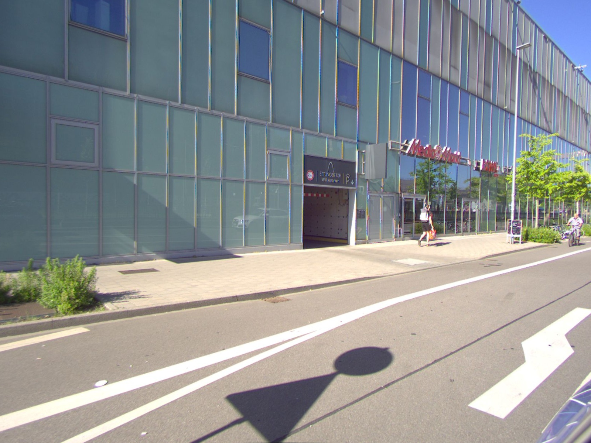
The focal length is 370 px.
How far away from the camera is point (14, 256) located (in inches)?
337

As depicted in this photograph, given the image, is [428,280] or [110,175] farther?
[110,175]

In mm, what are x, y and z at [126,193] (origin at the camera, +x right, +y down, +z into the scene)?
(-4747, -763, 10159)

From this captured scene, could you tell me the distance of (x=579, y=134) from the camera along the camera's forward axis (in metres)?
42.5

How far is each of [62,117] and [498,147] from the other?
2778cm

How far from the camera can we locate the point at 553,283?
28.8 ft

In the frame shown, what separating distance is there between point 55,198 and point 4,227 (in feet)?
4.01

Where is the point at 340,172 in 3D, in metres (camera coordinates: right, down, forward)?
(1.95, -2.04, 15.97)

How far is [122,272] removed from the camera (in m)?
8.58

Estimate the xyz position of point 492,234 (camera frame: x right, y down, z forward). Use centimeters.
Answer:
(1281, 83, 2421)

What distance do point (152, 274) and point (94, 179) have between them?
325 cm

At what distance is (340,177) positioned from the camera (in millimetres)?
15980

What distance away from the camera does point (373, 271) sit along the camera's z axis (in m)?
10.4

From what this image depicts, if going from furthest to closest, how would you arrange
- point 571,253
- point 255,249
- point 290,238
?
point 571,253
point 290,238
point 255,249

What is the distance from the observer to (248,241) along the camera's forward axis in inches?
511

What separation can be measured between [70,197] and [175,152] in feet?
10.2

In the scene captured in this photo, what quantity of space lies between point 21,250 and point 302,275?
6772mm

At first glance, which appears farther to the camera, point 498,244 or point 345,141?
point 498,244

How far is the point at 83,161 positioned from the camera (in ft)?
30.9

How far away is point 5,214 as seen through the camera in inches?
331

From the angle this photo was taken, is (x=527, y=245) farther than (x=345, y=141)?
Yes

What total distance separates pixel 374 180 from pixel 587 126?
137 ft

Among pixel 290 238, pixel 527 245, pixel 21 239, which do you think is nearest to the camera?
pixel 21 239
